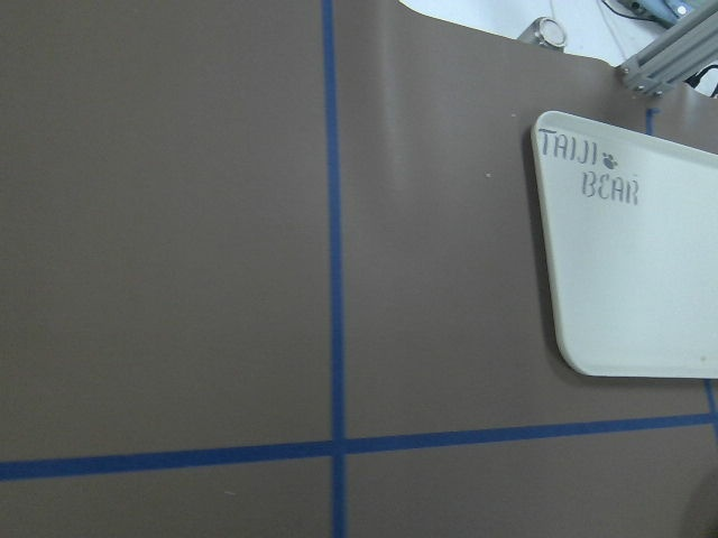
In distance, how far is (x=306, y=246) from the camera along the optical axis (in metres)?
0.394

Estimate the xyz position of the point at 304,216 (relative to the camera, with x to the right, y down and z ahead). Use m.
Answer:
(-0.042, -0.042, 0.401)

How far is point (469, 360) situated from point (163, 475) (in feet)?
0.784

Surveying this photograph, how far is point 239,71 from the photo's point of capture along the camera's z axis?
41.6 cm

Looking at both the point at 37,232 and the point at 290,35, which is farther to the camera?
the point at 290,35

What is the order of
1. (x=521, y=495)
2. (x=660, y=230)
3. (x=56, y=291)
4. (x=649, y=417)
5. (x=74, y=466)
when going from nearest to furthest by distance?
(x=74, y=466)
(x=56, y=291)
(x=521, y=495)
(x=649, y=417)
(x=660, y=230)

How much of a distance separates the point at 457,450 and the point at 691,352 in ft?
0.968

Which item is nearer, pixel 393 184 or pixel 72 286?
pixel 72 286

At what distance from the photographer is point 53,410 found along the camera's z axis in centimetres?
30.2

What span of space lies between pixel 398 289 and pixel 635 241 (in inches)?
11.25

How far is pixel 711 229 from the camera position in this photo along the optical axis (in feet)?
1.949

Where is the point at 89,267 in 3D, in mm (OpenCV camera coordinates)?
(-172, -2, 332)

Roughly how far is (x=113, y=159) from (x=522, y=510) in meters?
0.396

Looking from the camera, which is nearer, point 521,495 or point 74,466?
point 74,466

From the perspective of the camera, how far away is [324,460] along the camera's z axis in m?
0.354

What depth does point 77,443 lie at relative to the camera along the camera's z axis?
302 millimetres

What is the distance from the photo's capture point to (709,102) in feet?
2.191

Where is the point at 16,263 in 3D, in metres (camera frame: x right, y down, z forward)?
(-0.209, -0.004, 0.316)

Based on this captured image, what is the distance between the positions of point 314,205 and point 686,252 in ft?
1.383

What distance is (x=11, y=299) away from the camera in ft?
1.016

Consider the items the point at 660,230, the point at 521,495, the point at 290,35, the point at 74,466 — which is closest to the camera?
the point at 74,466

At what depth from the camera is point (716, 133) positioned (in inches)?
25.70

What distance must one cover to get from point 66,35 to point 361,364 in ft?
1.044
